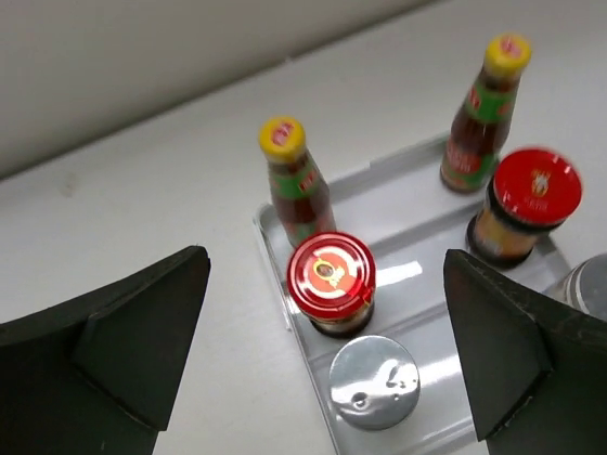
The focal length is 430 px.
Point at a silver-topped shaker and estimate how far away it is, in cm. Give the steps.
Location: (374, 381)
Opposite edges: (374, 336), (374, 429)
Span in the image = 429 − 336 = 93 px
True span ≈ 5.7 cm
Distance from the camera = focal length × true span ÷ span in the image = 430 × 5.7 ÷ 93 = 26.4 cm
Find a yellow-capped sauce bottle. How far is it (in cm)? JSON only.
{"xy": [293, 179], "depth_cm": 32.8}
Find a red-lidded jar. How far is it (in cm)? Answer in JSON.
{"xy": [333, 271], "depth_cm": 31.2}
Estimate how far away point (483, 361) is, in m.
0.106
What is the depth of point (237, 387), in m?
0.419
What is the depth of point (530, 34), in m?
0.577
